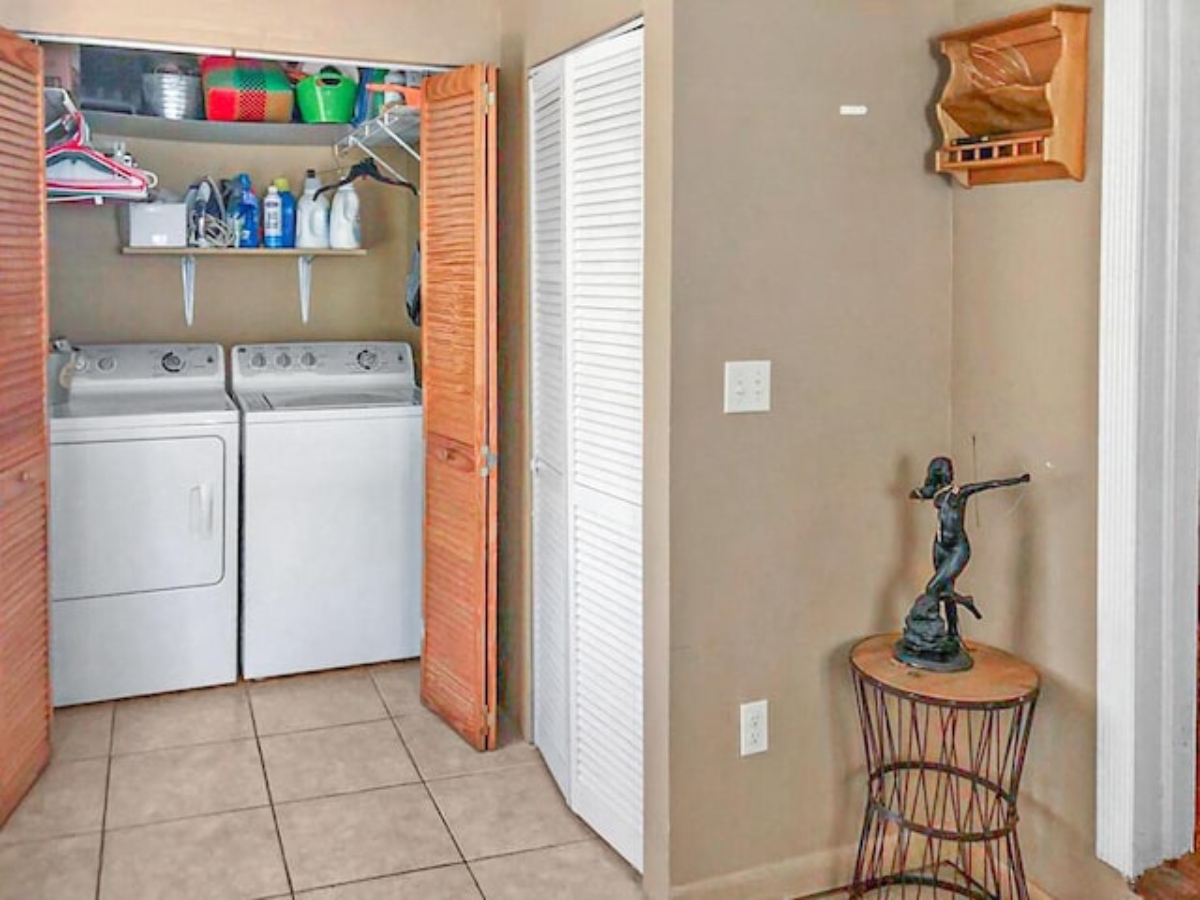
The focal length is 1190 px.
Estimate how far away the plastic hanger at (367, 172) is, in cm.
430.9
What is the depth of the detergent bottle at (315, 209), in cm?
442.2
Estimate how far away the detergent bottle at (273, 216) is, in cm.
436.7
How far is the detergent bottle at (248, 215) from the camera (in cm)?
435.2
